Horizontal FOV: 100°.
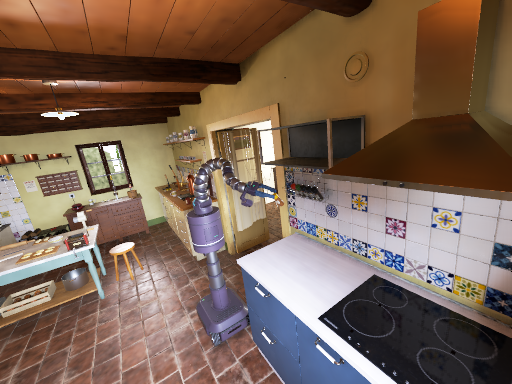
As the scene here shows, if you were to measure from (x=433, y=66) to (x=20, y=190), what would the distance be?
5869 mm

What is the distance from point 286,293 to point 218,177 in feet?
7.166

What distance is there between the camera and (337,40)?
120.6 centimetres

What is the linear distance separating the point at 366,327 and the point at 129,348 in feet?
7.213

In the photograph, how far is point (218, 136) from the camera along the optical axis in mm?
3007

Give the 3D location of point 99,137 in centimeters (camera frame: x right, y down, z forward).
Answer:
(-321.8, -112.1, 444.9)

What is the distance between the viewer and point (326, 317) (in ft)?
3.391

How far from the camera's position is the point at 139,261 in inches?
130.26

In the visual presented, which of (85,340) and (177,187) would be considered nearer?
(85,340)

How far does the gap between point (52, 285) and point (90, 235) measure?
0.780 metres

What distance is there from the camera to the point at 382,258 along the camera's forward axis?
4.223ft

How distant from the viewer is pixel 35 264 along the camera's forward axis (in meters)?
2.324

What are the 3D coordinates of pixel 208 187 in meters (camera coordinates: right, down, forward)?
(-0.761, -0.072, 3.465)

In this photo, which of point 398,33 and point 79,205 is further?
point 79,205

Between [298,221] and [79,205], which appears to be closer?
[298,221]

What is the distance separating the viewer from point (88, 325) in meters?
2.397

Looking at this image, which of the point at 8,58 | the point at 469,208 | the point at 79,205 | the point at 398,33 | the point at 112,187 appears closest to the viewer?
the point at 469,208

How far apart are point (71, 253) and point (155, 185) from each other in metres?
2.830

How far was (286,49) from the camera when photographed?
152.5cm

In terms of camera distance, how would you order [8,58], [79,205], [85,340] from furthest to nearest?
[79,205] > [85,340] > [8,58]

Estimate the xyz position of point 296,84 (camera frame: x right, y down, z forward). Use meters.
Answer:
(0.286, -0.758, 1.526)

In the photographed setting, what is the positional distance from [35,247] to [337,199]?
3.616 m

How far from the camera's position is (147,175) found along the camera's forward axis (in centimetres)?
503.4
